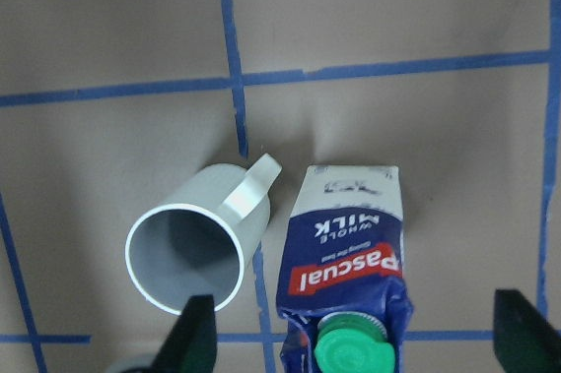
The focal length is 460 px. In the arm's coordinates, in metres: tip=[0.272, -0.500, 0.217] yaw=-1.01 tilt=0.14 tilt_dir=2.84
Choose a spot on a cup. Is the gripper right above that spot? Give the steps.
Cup: at (191, 245)
Going straight down, the gripper lands at: (359, 199)
Error right in the picture: about -0.135 m
Error up in the picture: about -0.065 m
Picture right, in the arm's axes = (cos(yaw), sin(yaw)) = (cos(-1.01), sin(-1.01)) = (0.532, -0.847)
Picture up, in the arm's axes = (-sin(yaw), cos(yaw)) = (0.847, 0.532)
Move = error right * picture right + error up * picture up = -0.135 * (0.532, -0.847) + (-0.065) * (0.847, 0.532) = (-0.127, 0.080) m
Goal = tip + move = (0.272, -0.500) + (-0.127, 0.080) = (0.145, -0.420) m
Length of the move = sqrt((-0.127)^2 + 0.080^2) = 0.150 m
Lined up (within 0.02 m)? 0.150 >= 0.02, so no
